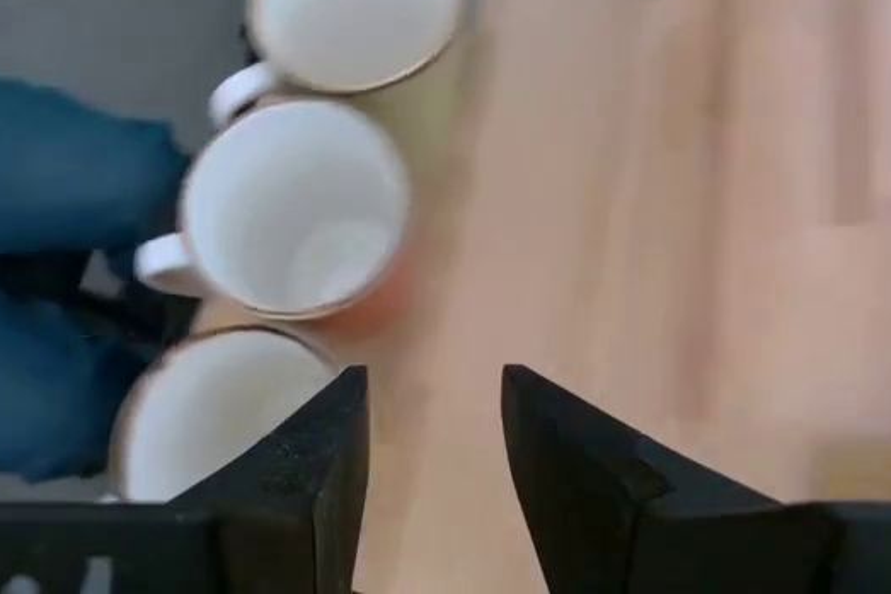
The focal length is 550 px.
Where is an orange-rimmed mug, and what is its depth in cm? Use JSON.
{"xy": [288, 242], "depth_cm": 21.1}
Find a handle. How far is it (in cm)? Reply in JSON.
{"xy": [254, 80], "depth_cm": 24.6}
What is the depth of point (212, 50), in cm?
149.6
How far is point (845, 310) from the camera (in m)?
0.336
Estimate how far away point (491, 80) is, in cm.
35.2
